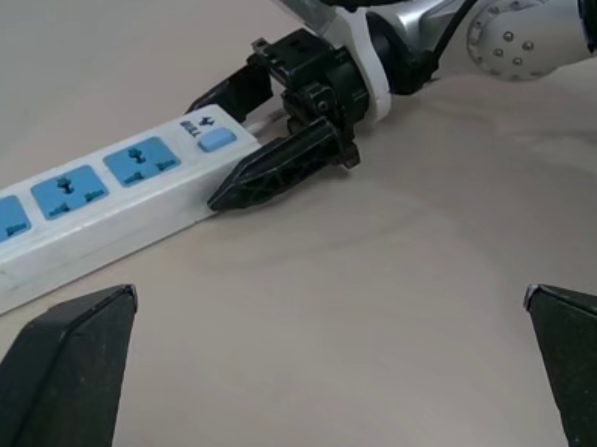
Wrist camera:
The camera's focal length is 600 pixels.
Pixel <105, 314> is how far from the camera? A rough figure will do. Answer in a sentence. From where the picture was taken, pixel <105, 314> is about 3 inches away.
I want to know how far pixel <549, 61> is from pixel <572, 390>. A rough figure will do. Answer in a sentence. A string stretched from pixel <549, 61> to pixel <572, 390> would measure 11 inches.
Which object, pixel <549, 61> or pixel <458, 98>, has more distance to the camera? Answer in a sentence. Checking pixel <549, 61> against pixel <458, 98>, the farther from the camera turns out to be pixel <458, 98>.
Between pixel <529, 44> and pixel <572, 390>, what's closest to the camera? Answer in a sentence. Between pixel <572, 390> and pixel <529, 44>, the nearer to the camera turns out to be pixel <572, 390>.
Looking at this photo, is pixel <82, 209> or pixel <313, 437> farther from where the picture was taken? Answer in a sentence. Of pixel <82, 209> and pixel <313, 437>, the one sitting further away is pixel <82, 209>.
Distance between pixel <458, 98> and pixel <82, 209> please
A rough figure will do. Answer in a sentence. The distance from pixel <458, 98> to pixel <82, 209> is 10 inches.
